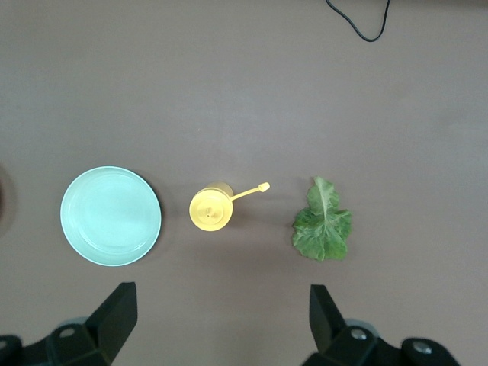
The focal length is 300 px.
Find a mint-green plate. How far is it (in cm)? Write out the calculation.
Position in the image: (110, 210)
Edge pixels: (60, 216), (161, 216)
Size in the image = 161 - 60 = 101 px
Real size ~ 19.8 cm
Depth = focal length * real size / size in the image = 300 * 19.8 / 101 = 58.8 cm
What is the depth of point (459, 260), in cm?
59.9
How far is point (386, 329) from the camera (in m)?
0.614
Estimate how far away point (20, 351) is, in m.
0.103
